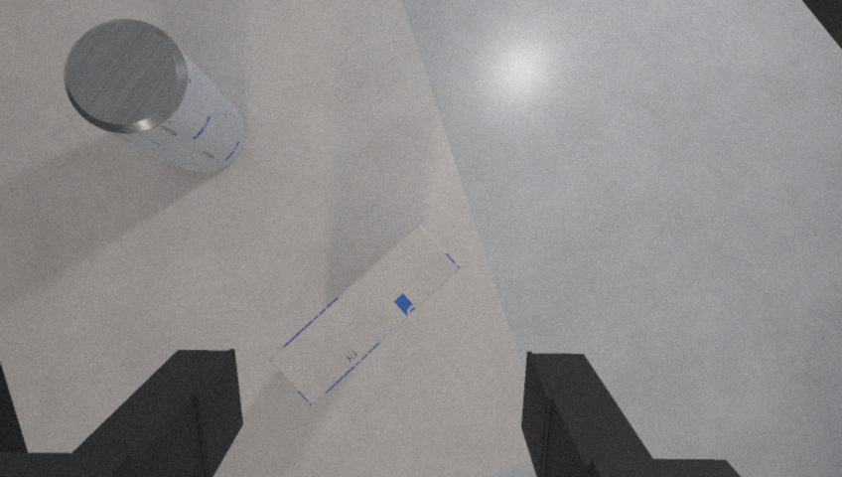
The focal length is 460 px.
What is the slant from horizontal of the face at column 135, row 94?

0 deg

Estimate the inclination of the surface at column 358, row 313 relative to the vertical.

90 deg

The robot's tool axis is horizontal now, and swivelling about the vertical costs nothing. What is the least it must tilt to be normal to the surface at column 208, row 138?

0 deg

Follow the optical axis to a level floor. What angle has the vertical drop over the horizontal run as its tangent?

84 deg

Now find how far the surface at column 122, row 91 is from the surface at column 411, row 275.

20 cm

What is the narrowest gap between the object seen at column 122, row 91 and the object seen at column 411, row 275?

14 cm

